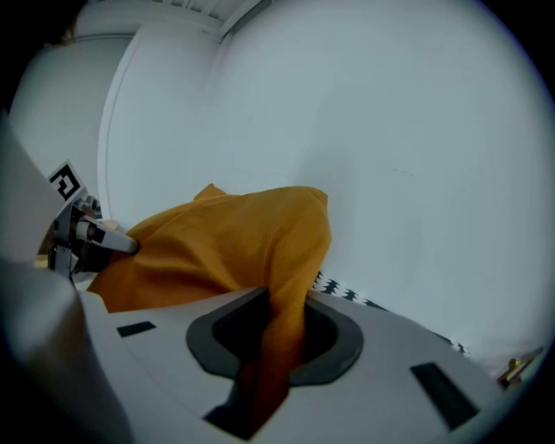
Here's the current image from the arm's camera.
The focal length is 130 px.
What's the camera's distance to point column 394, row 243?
~0.269 m.
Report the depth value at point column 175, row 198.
~1.185 m.
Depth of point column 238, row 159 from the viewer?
~0.685 m.
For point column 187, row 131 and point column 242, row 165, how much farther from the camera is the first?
~0.369 m.
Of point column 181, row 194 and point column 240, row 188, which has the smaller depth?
Point column 240, row 188.
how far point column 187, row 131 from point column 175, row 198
~0.717 m.
